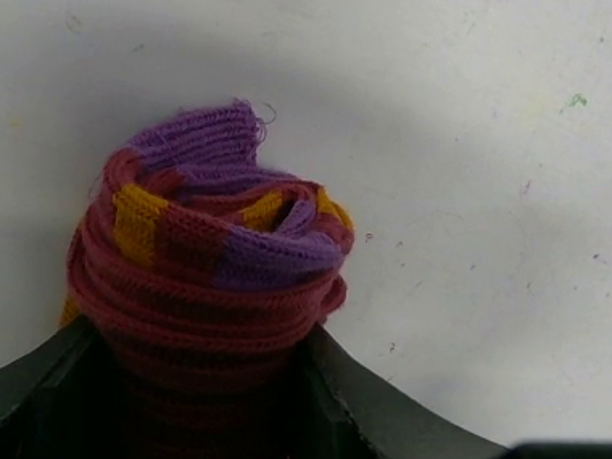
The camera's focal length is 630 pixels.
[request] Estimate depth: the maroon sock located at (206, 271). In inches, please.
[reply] It's 4.3 inches away.
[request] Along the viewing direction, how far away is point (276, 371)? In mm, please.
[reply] Close to 120 millimetres.
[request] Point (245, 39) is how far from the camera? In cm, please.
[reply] It's roughly 14.6 centimetres from the lens.
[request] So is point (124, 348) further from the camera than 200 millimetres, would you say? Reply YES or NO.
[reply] NO.
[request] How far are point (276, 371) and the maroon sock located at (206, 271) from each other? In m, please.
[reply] Roughly 0.026 metres.
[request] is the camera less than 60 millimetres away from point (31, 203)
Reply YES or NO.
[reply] NO.
